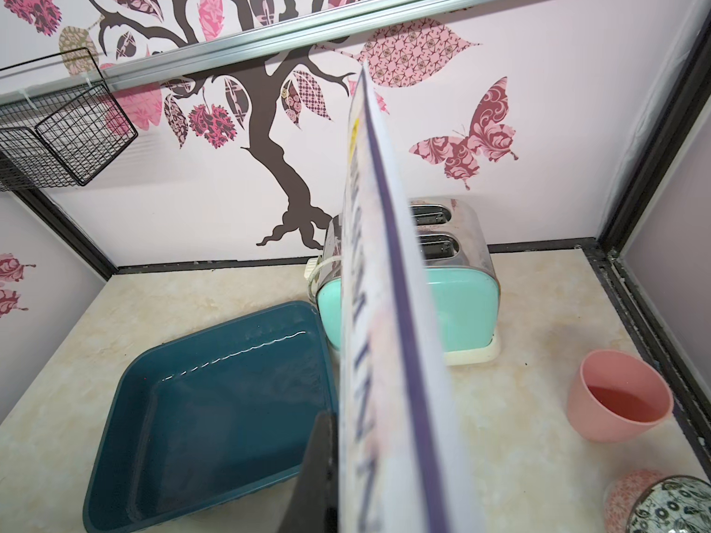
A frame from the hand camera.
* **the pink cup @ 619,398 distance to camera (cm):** 41.0
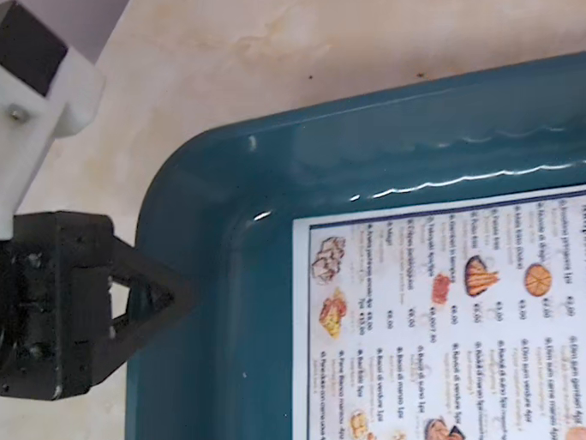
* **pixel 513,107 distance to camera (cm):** 28.0
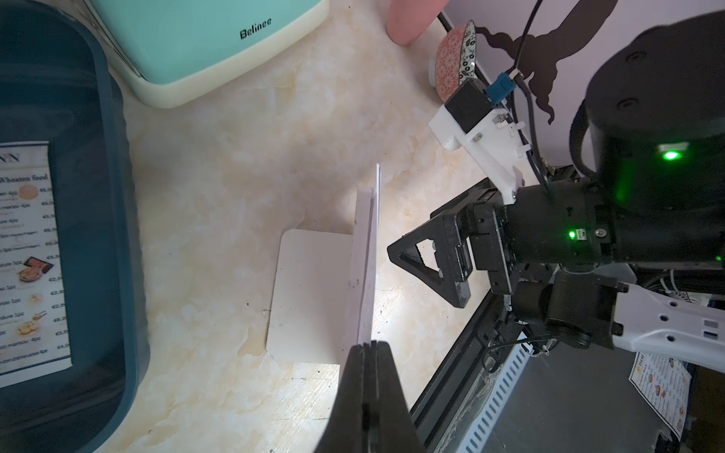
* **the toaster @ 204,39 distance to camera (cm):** 25.8
